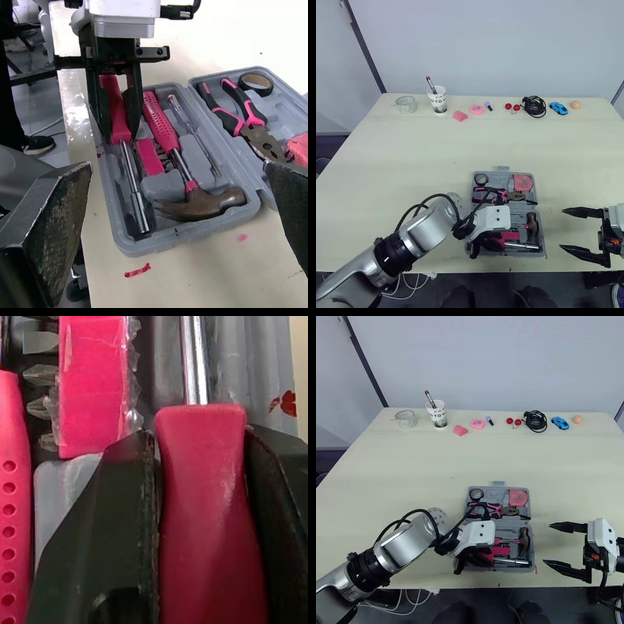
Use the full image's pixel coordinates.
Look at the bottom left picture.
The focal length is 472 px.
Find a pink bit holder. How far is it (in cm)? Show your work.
Pixel: (96, 365)
Opposite edges: (59, 359), (127, 359)
Size in pixels = 127 - 59 = 68 px
Physical size ≈ 1.5 cm
Distance = focal length · physical size / size in pixels = 472 · 1.5 / 68 = 10.4 cm
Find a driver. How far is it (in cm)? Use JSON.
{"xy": [202, 528], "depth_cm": 8.1}
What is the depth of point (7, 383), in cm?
10.5
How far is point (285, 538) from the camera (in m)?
0.069
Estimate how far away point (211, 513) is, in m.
0.082
